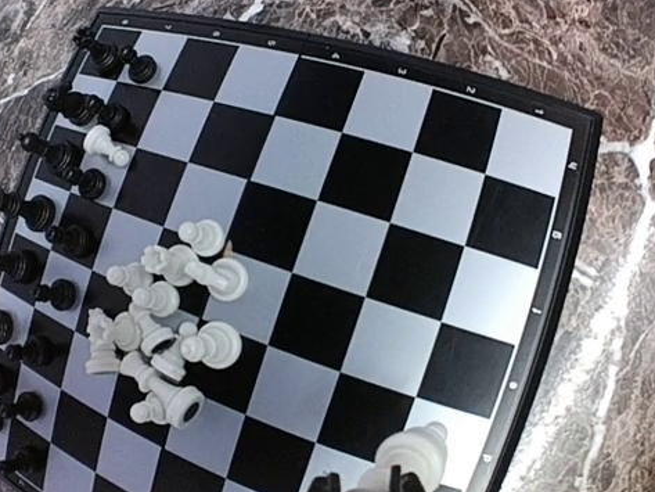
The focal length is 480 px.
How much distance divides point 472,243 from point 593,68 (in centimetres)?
11.7

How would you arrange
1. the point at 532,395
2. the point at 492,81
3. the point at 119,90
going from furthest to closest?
the point at 119,90 > the point at 492,81 > the point at 532,395

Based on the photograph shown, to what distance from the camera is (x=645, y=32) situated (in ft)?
0.653

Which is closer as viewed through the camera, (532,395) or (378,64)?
(532,395)

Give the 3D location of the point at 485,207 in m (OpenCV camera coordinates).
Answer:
(0.064, -0.016, 0.185)

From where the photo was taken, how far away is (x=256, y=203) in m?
0.202

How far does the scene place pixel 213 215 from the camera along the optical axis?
0.205 m

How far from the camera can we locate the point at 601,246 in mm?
189

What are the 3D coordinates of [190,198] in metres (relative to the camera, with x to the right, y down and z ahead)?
(-0.062, -0.021, 0.208)

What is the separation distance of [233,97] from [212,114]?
0.012 metres

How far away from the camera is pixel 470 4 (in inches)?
8.57

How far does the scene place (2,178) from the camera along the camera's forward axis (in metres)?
0.254

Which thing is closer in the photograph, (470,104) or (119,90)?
(470,104)

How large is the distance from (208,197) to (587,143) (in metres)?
0.169

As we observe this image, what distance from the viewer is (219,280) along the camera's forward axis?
0.192 m

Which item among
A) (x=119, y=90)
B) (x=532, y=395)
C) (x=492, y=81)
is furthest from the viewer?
(x=119, y=90)

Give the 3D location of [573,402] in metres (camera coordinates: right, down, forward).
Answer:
(0.107, 0.069, 0.182)

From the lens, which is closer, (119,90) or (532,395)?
(532,395)

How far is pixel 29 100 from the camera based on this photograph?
26.0 cm

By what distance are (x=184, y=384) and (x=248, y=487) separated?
5.2 centimetres

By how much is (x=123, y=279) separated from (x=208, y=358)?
0.048 meters

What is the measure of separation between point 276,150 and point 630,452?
21.3 cm

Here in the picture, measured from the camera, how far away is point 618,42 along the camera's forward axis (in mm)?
201
